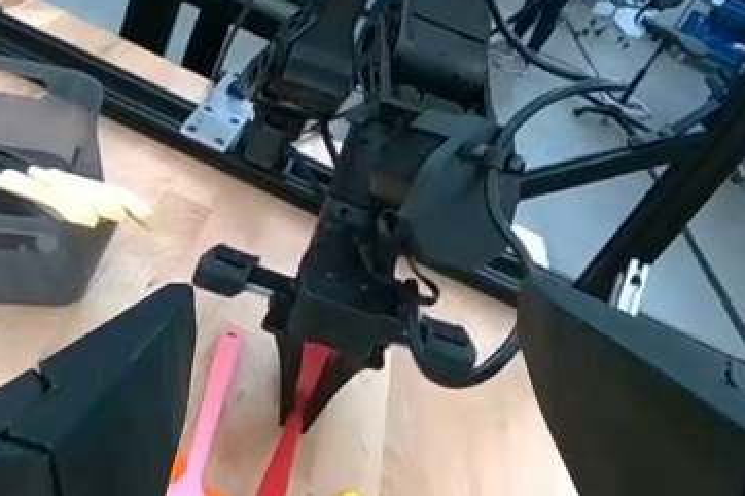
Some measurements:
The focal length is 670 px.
**Question:** If the pink handle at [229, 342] were knocked straight sideways toward the closer of the photo's left and right edges, which edge would it head for, right or left?
**Answer:** left

**Question:** Would taping a card over the left half of the image leave the pink handle mostly uncovered?
**Answer:** no

